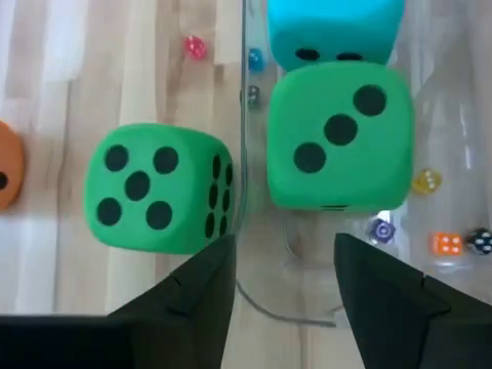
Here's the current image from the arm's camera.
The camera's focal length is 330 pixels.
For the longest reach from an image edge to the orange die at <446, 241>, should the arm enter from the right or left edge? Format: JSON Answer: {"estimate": "left"}
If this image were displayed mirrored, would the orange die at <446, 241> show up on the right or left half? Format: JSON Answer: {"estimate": "left"}
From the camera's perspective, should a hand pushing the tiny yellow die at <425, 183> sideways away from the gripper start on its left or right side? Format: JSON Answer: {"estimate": "left"}
